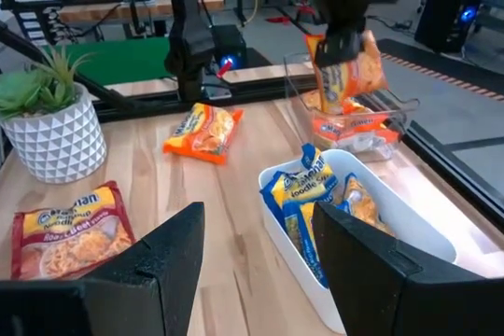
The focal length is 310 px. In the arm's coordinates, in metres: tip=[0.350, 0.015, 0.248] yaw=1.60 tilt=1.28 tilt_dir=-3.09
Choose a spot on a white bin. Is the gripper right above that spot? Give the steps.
White bin: at (413, 230)
Going straight down, the gripper lands: below the image
Error right in the image ≈ 0.172 m
Error up in the image ≈ 0.151 m
Image right, in the arm's axes = (cos(yaw), sin(yaw)) = (cos(1.60), sin(1.60)) = (-0.029, 1.000)
Image up, in the arm's axes = (-sin(yaw), cos(yaw)) = (-1.000, -0.029)
Move = error right × image right + error up × image up = 0.172 × (-0.029, 1.000) + 0.151 × (-1.000, -0.029) = (-0.156, 0.168) m
Goal = tip + move = (0.350, 0.015) + (-0.156, 0.168) = (0.194, 0.183) m
Length of the move = √((-0.156)² + 0.168²) = 0.229 m
Lined up (within 0.02 m)? 0.229 ≥ 0.02, so no
